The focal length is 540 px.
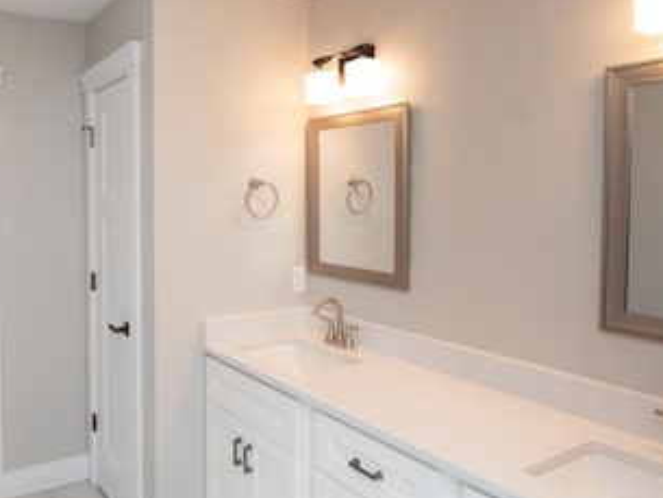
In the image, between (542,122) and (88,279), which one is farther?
(88,279)

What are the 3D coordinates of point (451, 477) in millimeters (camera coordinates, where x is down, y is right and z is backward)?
(557, 266, -1490)

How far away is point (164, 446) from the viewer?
226 centimetres

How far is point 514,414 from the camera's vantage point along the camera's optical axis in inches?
72.3

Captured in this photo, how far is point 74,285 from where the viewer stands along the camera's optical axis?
9.08 ft

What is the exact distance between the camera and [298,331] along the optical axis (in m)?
2.61

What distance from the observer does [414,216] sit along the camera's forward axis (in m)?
2.26

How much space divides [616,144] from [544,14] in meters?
0.47

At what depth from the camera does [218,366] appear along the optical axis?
2266mm

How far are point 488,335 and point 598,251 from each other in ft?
1.52

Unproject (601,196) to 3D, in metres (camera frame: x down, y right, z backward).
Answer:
(-0.16, 0.74, -1.79)

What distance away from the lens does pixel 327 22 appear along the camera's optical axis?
250cm

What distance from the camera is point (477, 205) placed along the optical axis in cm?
206

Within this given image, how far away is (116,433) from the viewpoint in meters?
2.59

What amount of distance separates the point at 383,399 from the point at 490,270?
58 centimetres

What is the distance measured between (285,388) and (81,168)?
1.70m

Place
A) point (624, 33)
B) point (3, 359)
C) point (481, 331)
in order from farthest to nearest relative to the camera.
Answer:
point (3, 359)
point (481, 331)
point (624, 33)

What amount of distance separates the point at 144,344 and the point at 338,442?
3.11 feet

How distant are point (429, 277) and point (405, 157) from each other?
1.55 ft

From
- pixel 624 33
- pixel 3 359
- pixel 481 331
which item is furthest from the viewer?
pixel 3 359

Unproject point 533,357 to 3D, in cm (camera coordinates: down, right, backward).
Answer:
(34, 60, -196)

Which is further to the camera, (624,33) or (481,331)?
(481,331)

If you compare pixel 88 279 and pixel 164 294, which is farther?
pixel 88 279
